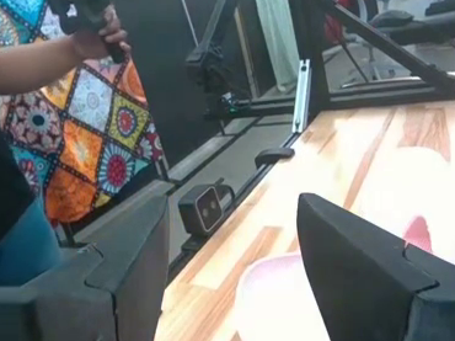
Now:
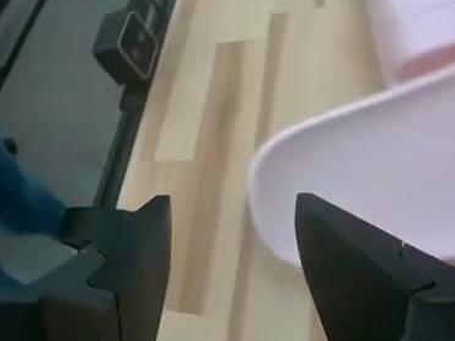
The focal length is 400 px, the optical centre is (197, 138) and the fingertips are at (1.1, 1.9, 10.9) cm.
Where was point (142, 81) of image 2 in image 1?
[203, 234]
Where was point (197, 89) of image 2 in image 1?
[238, 248]
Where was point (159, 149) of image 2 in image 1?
[196, 278]
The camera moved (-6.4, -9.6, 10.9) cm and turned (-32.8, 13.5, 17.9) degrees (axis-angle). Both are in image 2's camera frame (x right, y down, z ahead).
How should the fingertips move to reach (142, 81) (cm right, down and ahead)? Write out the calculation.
In image 1: (203, 234)
Lens distortion: small
Corrected for the turn = (203, 234) rotated by (32.8, -13.5, -17.9) degrees = (98, 9)
Disparity in y = 9 − 81 = -72 px
Pixels from centre = 9 − 138 = -129 px
Depth = (focal length × move down − pixels from centre × move ahead) ÷ disparity = (400 × (-9.6) − (-129) × 10.9) ÷ (-72) = (-3840 − (-1406.1)) ÷ (-72) = -2433.9 ÷ (-72) = 33.8 cm
Right of the camera = (x − centre x) × depth ÷ focal length = (142 − 197) × 33.8 ÷ 400 = -4.6 cm
Down from the camera = (y − centre y) × depth ÷ focal length = (81 − 138) × 33.8 ÷ 400 = -4.8 cm
Offset = (right, down, depth) − fingertips = (-4.6, -4.8, 33.8) − (1.1, 1.9, 10.9) = (-5.7, -6.7, 22.9) cm
Is that point where the fingertips would close? no
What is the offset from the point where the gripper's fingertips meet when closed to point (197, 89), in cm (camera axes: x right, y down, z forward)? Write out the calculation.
In image 1: (238, 248)
Lens distortion: small
Corrected for the turn = (238, 248) rotated by (32.8, -13.5, -17.9) degrees = (137, 12)
Disparity in y = 12 − 89 = -77 px
Pixels from centre = 12 − 138 = -126 px
Depth = (focal length × move down − pixels from centre × move ahead) ÷ disparity = (400 × (-9.6) − (-126) × 10.9) ÷ (-77) = (-3840 − (-1373.4)) ÷ (-77) = -2466.6 ÷ (-77) = 32.0 cm
Right of the camera = (x − centre x) × depth ÷ focal length = (197 − 197) × 32.0 ÷ 400 = 0.0 cm
Down from the camera = (y − centre y) × depth ÷ focal length = (89 − 138) × 32.0 ÷ 400 = -3.9 cm
Offset = (right, down, depth) − fingertips = (0.0, -3.9, 32.0) − (1.1, 1.9, 10.9) = (-1.1, -5.8, 21.1) cm
Is that point where the fingertips would close? no
